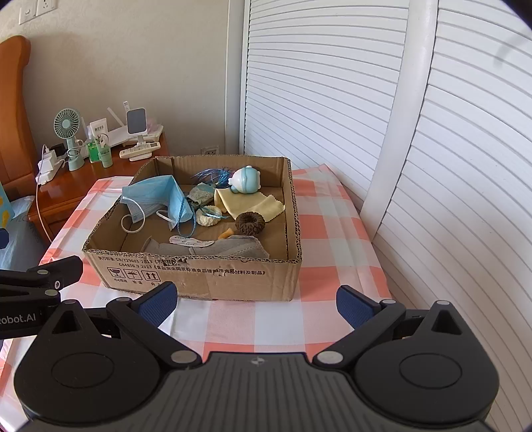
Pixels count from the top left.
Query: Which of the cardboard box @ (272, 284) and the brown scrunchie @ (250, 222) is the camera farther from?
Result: I'd go with the brown scrunchie.
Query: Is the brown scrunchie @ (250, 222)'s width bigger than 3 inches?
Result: nope
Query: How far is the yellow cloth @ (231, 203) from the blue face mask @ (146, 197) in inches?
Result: About 5.3 inches, straight-line.
